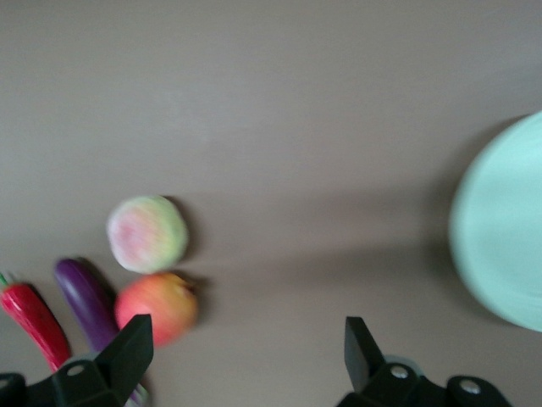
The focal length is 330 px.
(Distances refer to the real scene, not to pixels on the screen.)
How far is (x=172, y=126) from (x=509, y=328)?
1.393ft

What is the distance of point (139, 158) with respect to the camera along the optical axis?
368mm

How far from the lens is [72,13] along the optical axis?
0.352 meters

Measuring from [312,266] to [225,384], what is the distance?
0.606 ft

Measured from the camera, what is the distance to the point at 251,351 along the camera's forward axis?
38.7cm

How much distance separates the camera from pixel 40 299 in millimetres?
408

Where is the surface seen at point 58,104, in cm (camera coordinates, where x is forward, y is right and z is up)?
(36.9, -24.5, 11.4)

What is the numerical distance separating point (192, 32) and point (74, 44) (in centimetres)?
13.6

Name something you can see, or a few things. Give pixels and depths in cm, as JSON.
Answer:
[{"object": "green plate", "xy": [504, 230], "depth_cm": 32.6}, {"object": "pomegranate", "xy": [157, 307], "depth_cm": 33.0}]

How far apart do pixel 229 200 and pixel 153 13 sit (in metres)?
0.213

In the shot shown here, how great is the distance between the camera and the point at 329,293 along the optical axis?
36.6 cm

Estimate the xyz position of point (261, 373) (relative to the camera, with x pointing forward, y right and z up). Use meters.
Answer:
(0.390, -0.014, -0.202)

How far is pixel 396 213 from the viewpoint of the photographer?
0.345 m

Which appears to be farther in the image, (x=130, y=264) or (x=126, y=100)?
(x=126, y=100)

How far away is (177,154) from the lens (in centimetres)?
36.2

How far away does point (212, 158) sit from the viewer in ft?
1.176

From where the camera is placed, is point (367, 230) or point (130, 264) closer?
point (130, 264)
